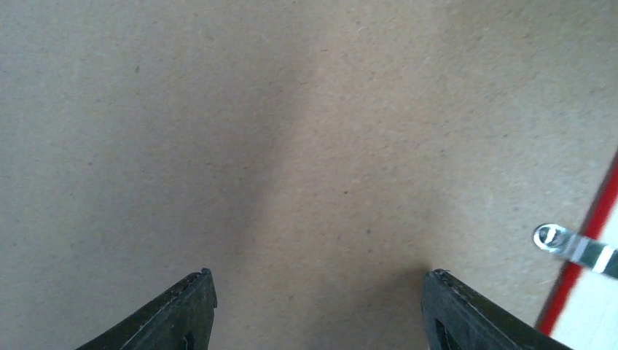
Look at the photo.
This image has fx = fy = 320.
<question>Which direction, up or down in its own view, must the hand go to point right at the small metal clip?</question>
<answer>Up, toward the small metal clip.</answer>
<question>Is the small metal clip sitting left or right of the fingertips?</question>
<answer>For the small metal clip, it's right.</answer>
<question>what's the forward distance to the small metal clip from the fingertips along the gripper's axis</question>
<answer>Around 0.6 cm to go.</answer>
